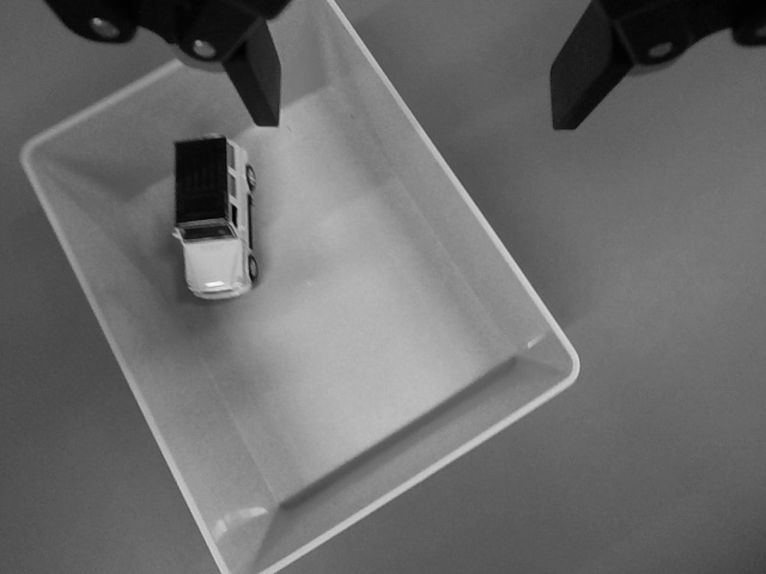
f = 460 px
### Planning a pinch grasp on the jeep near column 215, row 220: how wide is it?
Width-wise, the jeep near column 215, row 220 comes in at 55 mm.

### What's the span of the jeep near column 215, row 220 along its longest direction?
The real-world length of the jeep near column 215, row 220 comes to approximately 121 mm.

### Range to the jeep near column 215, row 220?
Measured from the camera, the jeep near column 215, row 220 is 325 mm away.

